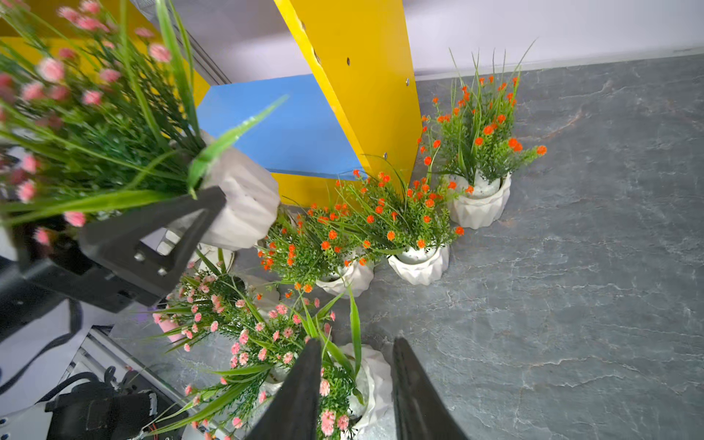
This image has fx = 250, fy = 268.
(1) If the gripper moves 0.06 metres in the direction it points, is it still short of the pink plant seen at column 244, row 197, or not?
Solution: yes
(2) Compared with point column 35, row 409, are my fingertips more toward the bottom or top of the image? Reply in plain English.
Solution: The fingertips are nearer the top of the image than point column 35, row 409.
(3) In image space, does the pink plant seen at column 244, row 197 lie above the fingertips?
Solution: Yes.
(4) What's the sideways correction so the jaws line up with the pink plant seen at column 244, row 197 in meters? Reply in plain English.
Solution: Measured left/right from the fingertips, the pink plant seen at column 244, row 197 sits 0.099 metres left.
